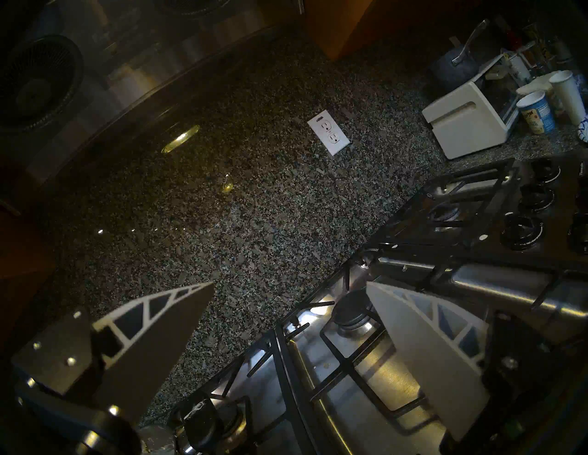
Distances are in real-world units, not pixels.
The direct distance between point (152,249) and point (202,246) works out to 11.6 cm.
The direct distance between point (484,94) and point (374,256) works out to 53.9 cm.
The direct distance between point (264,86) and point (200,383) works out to 77.0 cm.
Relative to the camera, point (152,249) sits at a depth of 48.9 cm.
